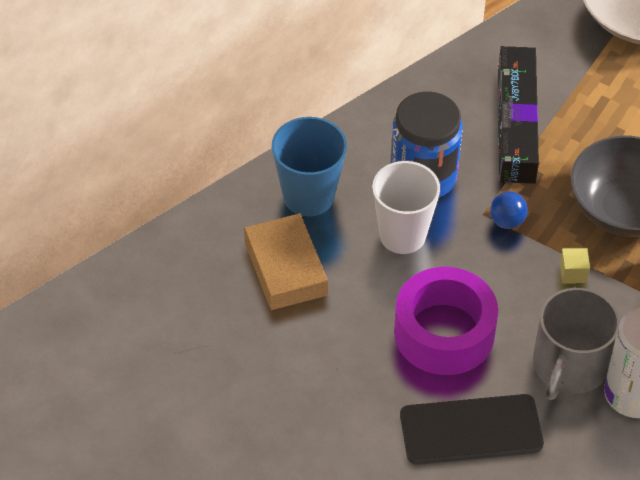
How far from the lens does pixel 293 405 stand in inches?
81.18

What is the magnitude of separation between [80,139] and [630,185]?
78.1cm

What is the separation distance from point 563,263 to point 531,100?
229 millimetres

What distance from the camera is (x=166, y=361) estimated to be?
6.871ft

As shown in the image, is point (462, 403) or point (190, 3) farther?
point (190, 3)

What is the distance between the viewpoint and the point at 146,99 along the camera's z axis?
2645mm

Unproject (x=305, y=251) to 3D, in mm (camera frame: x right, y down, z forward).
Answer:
(-16, 13, 2150)

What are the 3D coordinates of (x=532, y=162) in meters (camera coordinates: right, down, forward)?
(0.245, -0.089, 2.218)

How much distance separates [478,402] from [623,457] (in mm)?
163

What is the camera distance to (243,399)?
206.6 cm

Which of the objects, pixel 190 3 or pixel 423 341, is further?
pixel 190 3

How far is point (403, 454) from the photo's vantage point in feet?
6.650

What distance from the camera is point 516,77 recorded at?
7.534 feet

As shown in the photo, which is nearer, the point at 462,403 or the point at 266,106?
the point at 462,403

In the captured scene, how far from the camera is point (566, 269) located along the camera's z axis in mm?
2141

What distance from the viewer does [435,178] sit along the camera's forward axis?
2.139 metres

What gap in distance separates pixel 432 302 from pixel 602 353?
8.36 inches
